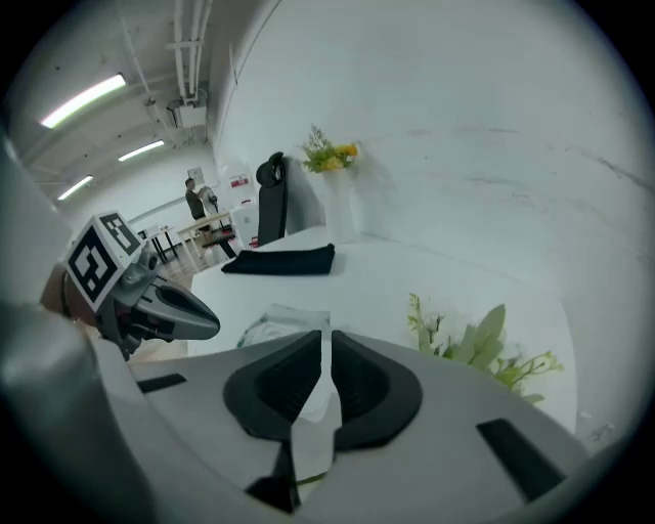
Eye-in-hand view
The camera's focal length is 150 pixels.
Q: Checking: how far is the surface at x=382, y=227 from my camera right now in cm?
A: Roughly 49.1 cm
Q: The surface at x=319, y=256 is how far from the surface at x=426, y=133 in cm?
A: Roughly 41.1 cm
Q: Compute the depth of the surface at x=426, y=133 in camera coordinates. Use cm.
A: Roughly 27.0 cm
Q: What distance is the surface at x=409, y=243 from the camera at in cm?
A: Roughly 43.3 cm
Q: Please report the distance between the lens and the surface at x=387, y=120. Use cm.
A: Roughly 31.9 cm
